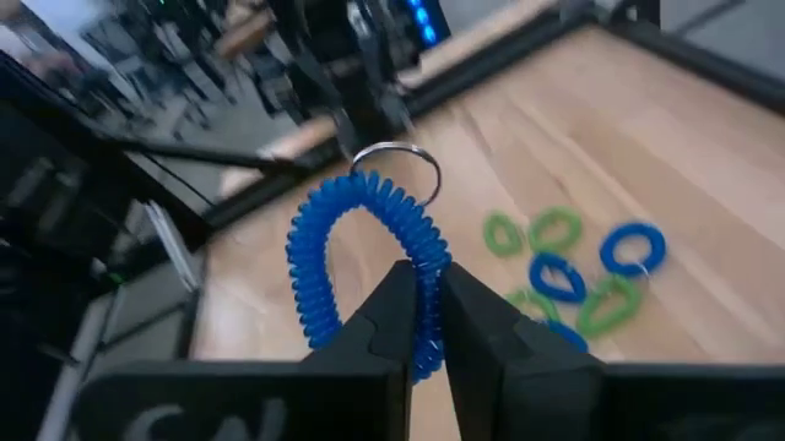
Distance of the green keychain at column 593, row 326 relative to the blue coil at column 347, row 191? Answer in a sentence. Answer: A straight line from the blue coil at column 347, row 191 to the green keychain at column 593, row 326 would be 29.8 centimeters long.
Can you tell me whether the blue coil at column 347, row 191 or the green keychain at column 593, row 326 is closer to the camera? Answer in a sentence. Answer: Of the blue coil at column 347, row 191 and the green keychain at column 593, row 326, the shallower in depth is the blue coil.
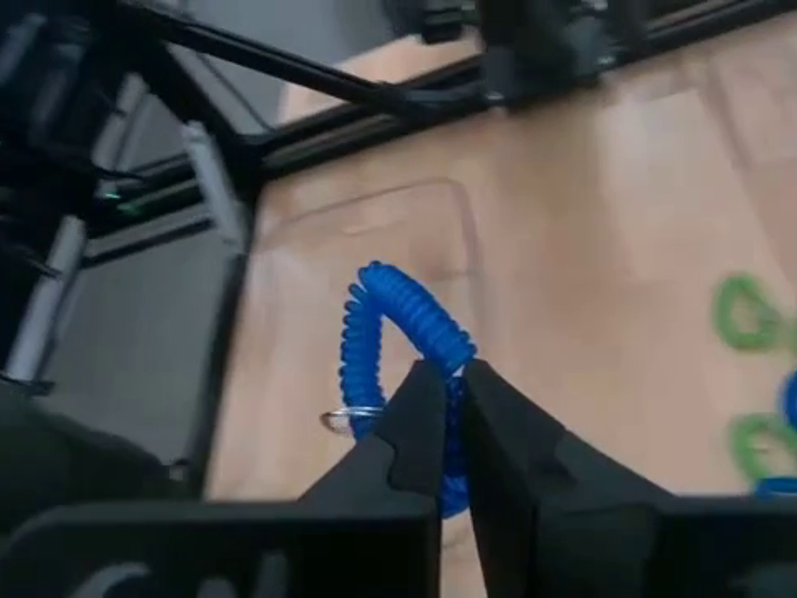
Distance of the green keychain at column 738, row 288 relative to the blue coil at column 387, row 296? Answer in a sentence. Answer: A straight line from the blue coil at column 387, row 296 to the green keychain at column 738, row 288 would be 34.2 centimeters long.
Can you tell me whether the green keychain at column 738, row 288 or the blue coil at column 387, row 296 is closer to the camera? Answer in a sentence. Answer: Of the green keychain at column 738, row 288 and the blue coil at column 387, row 296, the shallower in depth is the blue coil.
